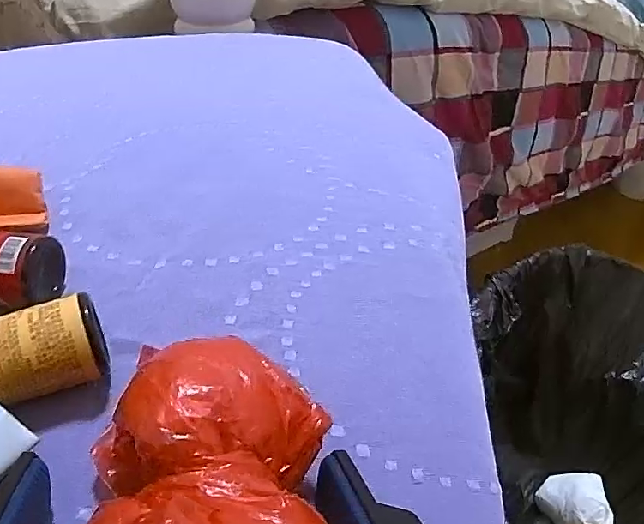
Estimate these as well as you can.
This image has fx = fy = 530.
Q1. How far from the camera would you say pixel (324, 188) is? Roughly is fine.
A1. 21 centimeters

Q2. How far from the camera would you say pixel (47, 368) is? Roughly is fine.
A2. 12 centimeters

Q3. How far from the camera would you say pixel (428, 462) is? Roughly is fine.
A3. 13 centimeters

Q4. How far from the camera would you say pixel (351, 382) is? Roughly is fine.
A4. 14 centimeters

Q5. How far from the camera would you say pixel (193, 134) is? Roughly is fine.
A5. 23 centimeters

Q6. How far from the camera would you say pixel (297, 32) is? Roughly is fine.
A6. 43 centimeters

